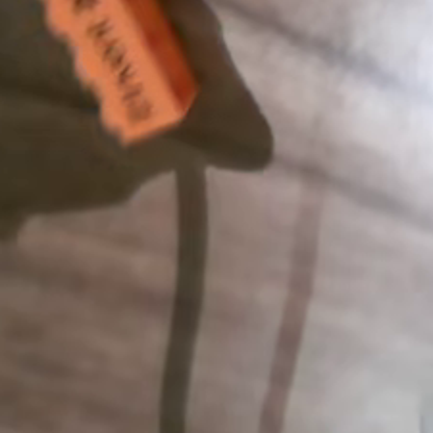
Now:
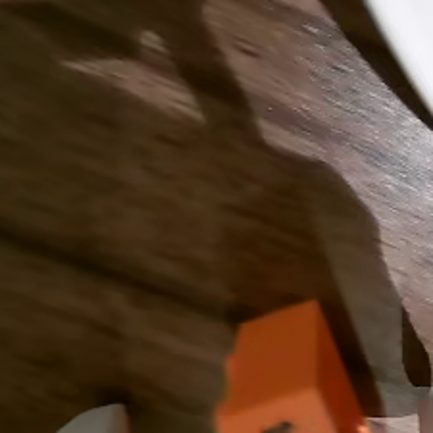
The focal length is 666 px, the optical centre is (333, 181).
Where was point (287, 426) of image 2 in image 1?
out of view
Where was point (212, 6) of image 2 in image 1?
out of view
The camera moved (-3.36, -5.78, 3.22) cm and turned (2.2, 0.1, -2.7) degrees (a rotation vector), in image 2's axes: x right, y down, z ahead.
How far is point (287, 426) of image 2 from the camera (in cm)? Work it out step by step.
Same point in image 1: out of view, so can't triangulate
Depth by eye ≈ 6.8 cm
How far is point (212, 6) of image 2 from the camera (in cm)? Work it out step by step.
Same point in image 1: out of view, so can't triangulate
Depth by eye ≈ 7.1 cm
